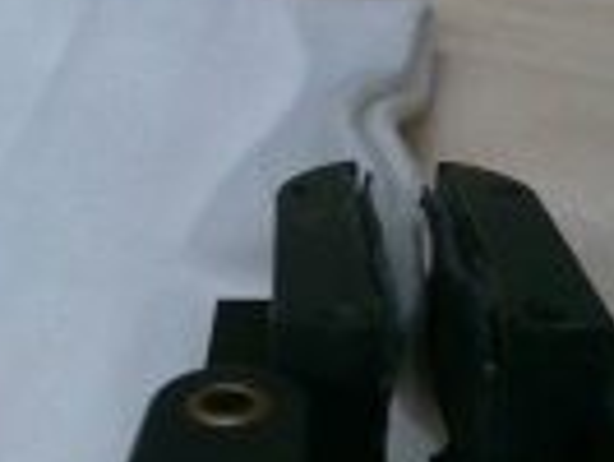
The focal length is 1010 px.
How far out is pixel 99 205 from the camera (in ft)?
0.437

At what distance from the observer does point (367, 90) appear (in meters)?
0.124

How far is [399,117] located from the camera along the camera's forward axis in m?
0.128

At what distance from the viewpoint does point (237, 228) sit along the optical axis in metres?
0.123

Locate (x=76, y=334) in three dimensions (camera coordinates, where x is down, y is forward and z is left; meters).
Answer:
(0.012, 0.122, 0.028)

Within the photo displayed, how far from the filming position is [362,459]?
0.077 meters

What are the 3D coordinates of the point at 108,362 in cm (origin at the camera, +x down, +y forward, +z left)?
(1.5, 11.8, 2.3)

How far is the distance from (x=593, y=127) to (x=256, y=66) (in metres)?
0.047

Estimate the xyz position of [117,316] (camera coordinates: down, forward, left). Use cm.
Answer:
(1.0, 12.2, 2.3)

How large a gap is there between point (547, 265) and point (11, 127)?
93 mm

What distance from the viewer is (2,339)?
0.408 ft

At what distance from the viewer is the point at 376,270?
0.086 metres

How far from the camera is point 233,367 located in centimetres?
7.5

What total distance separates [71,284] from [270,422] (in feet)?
0.212

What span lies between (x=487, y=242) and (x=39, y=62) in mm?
91

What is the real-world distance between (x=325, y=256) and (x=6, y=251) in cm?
6.3

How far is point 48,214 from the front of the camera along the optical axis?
0.135 metres
